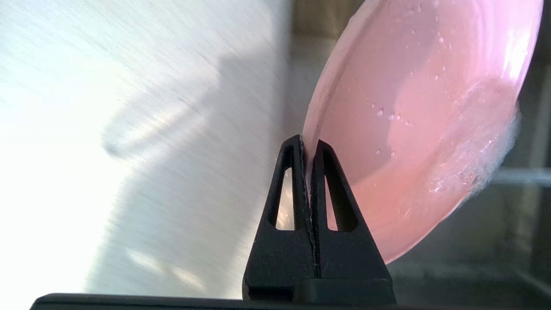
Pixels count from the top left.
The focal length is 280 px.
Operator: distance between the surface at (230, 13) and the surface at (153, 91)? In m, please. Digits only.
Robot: 0.086
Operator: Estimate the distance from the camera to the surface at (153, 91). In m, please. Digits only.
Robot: 0.218
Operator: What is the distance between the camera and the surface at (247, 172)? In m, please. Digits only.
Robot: 0.235
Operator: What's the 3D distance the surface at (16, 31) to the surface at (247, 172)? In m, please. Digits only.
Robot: 0.194
